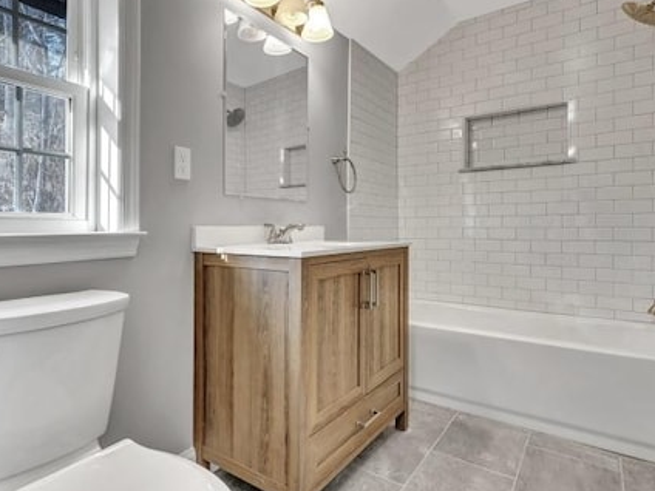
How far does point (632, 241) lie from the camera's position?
2.65 meters

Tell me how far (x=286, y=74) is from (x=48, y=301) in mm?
1555

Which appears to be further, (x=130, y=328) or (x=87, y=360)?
(x=130, y=328)

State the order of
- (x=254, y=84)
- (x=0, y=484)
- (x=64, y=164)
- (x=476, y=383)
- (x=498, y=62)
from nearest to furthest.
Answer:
(x=0, y=484) < (x=64, y=164) < (x=254, y=84) < (x=476, y=383) < (x=498, y=62)

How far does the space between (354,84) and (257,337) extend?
6.17 feet

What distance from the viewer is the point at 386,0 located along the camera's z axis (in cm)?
252

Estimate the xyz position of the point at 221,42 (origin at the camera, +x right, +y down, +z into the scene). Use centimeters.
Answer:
(-44, -84, 165)

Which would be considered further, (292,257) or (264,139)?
(264,139)

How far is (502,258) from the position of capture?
298 centimetres

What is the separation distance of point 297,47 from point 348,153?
2.38 ft

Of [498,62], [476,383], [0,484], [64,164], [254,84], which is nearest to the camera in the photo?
[0,484]

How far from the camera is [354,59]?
2650 mm

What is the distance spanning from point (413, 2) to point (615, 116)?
1.36 meters

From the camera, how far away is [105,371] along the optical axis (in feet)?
3.44

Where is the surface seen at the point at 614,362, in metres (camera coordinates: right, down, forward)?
(1.22, 0.51, 2.03)

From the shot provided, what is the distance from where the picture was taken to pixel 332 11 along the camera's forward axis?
2302mm

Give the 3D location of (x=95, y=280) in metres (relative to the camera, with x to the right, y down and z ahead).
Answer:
(-0.74, 0.11, 1.21)

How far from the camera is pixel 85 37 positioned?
1.27 meters

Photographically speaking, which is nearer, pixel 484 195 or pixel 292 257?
pixel 292 257

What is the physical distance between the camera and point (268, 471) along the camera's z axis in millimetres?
1385

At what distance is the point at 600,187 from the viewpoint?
272 centimetres

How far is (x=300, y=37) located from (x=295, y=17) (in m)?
0.21

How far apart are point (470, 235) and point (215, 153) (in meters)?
2.06
